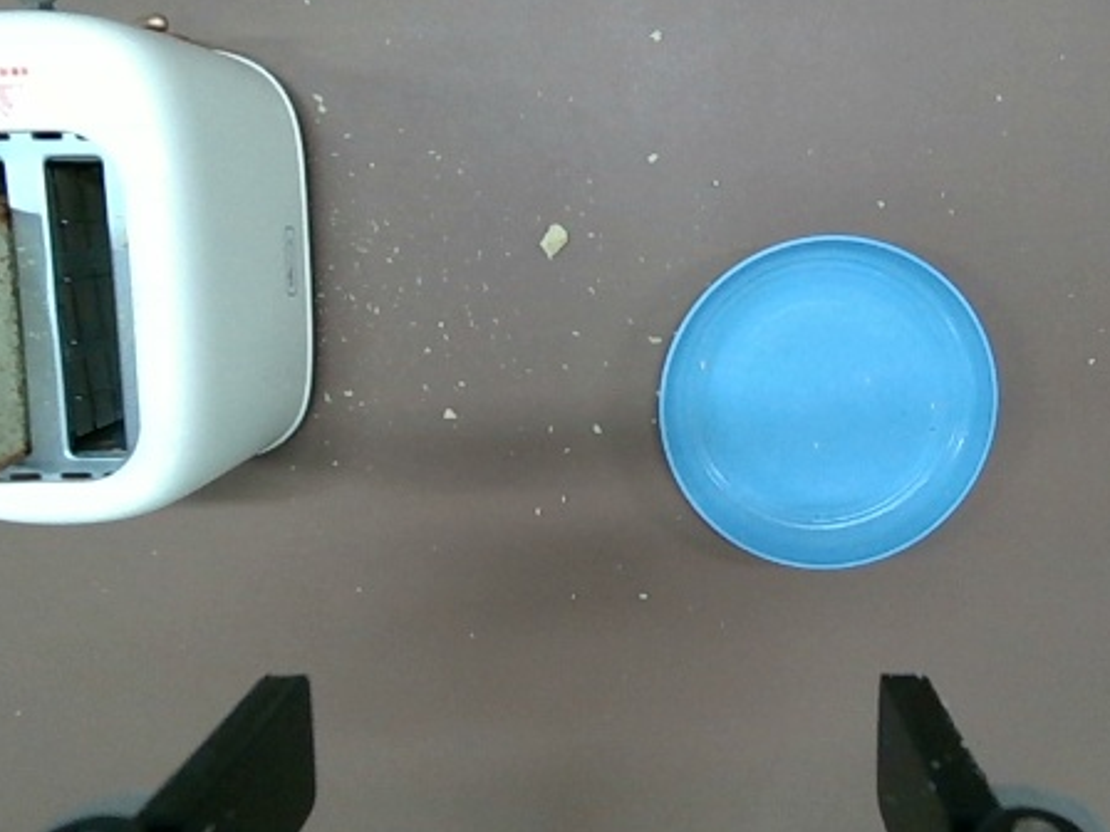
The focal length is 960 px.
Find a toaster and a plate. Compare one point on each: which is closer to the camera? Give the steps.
Toaster: at (142, 149), depth ~ 40.0 cm
Plate: at (831, 382), depth ~ 57.8 cm
Compare the depths: 40.0 < 57.8
Answer: toaster
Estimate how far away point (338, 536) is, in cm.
58.8
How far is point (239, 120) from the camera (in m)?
0.468
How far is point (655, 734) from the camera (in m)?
0.610
